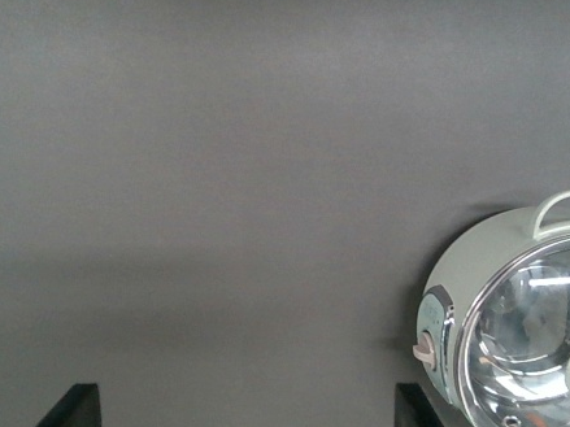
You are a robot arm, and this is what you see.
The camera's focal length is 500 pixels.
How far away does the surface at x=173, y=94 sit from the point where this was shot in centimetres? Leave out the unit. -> 55.0
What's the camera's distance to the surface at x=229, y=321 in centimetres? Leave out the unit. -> 59.9
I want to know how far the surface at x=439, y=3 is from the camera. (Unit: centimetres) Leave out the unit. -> 53.8
